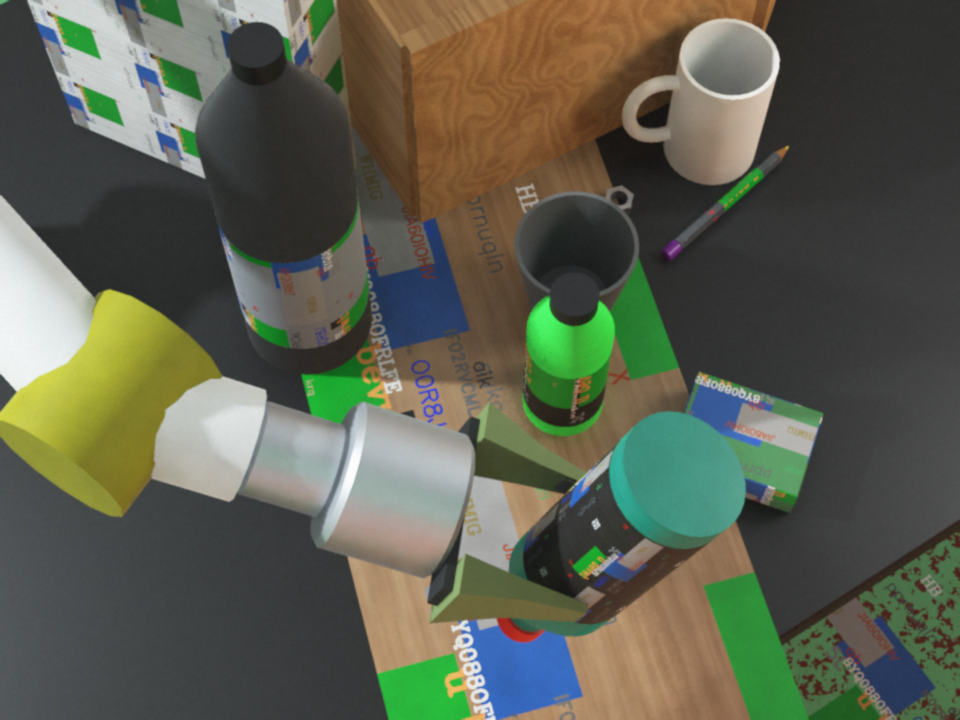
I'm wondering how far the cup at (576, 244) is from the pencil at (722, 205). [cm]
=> Somewhere around 11.7 cm.
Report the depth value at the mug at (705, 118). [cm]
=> Close to 111.1 cm.
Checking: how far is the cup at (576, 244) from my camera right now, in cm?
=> It's about 112.6 cm away.
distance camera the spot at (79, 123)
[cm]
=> 119.9 cm from the camera.
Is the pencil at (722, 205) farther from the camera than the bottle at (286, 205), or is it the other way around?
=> The more distant is the pencil.
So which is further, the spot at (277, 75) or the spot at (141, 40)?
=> The spot at (141, 40) is further away.
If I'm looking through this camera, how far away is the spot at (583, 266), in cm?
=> About 114.4 cm.
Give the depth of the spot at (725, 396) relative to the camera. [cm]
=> Its depth is about 107.2 cm.
